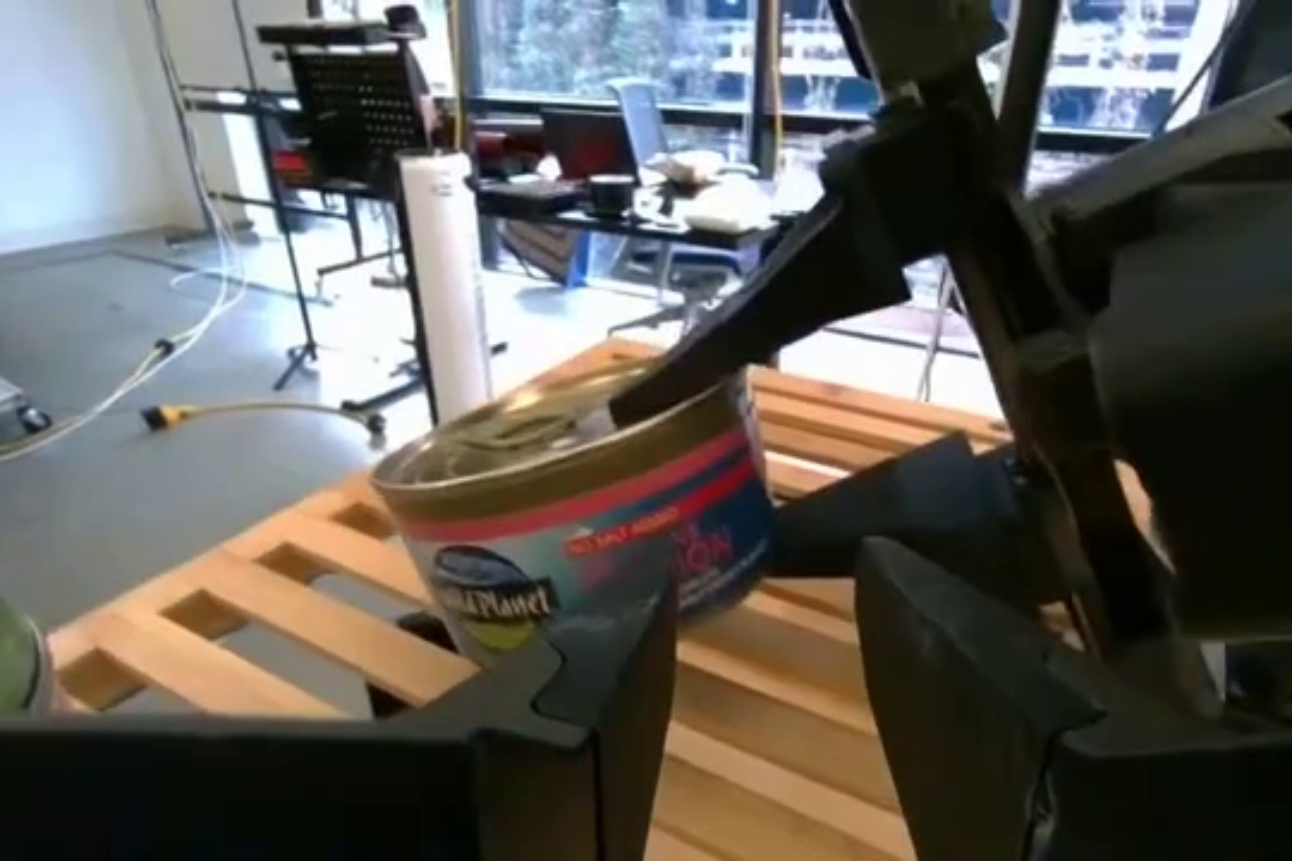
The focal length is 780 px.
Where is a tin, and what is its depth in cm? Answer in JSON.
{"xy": [541, 501], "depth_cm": 15.4}
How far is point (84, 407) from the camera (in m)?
2.582
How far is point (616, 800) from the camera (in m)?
0.066
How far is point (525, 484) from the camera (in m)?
0.154
